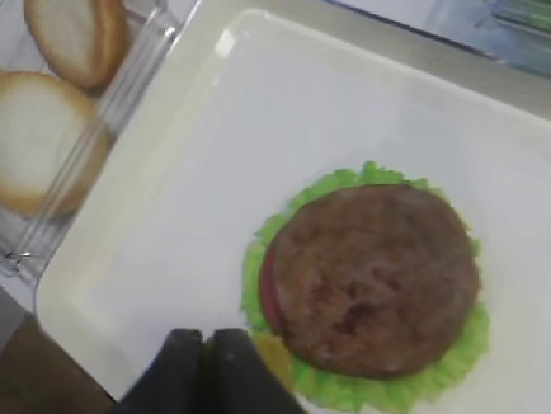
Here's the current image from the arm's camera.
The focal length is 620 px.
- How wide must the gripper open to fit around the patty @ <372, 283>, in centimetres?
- 9.9 centimetres or so.
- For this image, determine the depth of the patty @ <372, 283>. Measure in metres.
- 0.274 metres or so.
